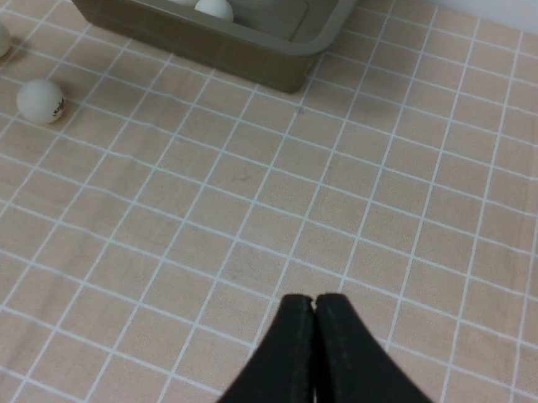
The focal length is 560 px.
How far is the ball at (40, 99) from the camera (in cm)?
49.8
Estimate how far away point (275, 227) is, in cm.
48.4
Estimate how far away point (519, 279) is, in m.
0.47
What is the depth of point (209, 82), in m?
0.56
